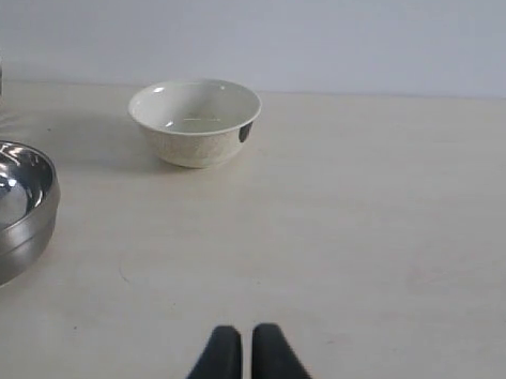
1. Give me the width of the white bowl, please.
10.3 cm
